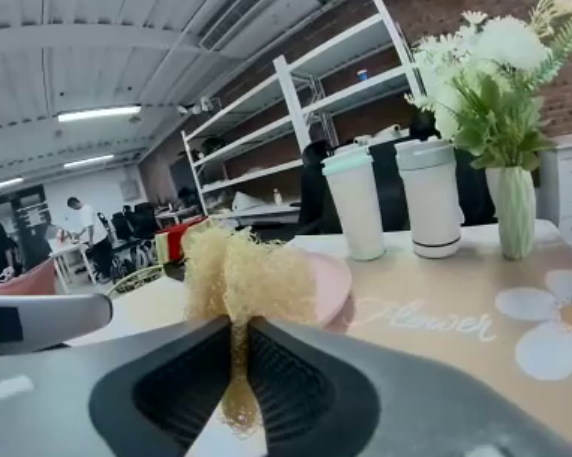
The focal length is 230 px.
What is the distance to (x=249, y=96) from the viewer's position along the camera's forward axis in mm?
2117

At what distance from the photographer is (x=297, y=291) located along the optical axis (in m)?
0.123

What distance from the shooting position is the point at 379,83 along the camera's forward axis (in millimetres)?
1464

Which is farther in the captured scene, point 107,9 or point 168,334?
point 107,9

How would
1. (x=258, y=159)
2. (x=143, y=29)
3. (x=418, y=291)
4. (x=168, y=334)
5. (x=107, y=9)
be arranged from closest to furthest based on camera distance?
(x=168, y=334) → (x=418, y=291) → (x=107, y=9) → (x=143, y=29) → (x=258, y=159)

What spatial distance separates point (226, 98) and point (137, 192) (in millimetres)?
3281

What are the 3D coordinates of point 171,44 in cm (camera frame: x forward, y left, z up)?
(181.5, 118.8, 204.1)

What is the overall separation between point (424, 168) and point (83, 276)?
508.9 centimetres

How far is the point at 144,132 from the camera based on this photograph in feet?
13.900

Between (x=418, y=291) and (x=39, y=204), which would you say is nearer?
(x=418, y=291)

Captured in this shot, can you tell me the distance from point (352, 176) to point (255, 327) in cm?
32.4

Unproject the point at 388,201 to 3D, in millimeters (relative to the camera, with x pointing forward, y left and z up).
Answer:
(1292, -596, 147)

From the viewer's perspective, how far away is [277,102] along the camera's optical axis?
2586mm

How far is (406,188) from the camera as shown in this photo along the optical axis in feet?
1.145

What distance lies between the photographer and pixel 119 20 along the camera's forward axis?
4.149 ft

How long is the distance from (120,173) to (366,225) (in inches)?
234.07

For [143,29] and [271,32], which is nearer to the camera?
[143,29]

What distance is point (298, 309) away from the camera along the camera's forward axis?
0.123 metres

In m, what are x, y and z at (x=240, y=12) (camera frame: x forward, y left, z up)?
(1.650, 0.356, 2.134)

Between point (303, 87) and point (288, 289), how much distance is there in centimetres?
264.7

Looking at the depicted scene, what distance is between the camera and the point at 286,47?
2.272m

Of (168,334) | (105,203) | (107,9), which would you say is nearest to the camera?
(168,334)

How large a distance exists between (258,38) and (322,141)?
1.761 metres
